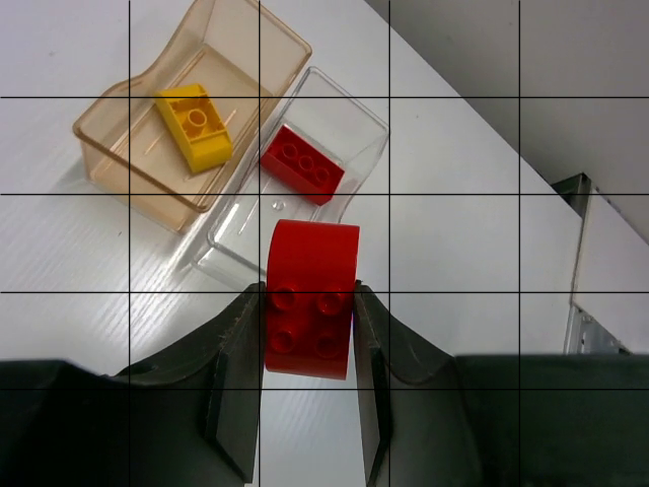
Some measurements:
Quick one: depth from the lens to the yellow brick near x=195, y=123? 27.8 cm
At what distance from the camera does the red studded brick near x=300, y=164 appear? 31.3 cm
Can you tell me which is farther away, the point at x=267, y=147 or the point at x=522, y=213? the point at x=522, y=213
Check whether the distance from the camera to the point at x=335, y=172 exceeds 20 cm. yep
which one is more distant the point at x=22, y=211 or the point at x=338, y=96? the point at x=338, y=96
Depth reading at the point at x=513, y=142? 55.7 cm
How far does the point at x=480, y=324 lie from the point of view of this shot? 39.9 cm
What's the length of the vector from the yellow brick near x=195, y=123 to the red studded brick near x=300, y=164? 8.2 cm
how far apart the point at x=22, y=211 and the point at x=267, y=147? 16.3 cm
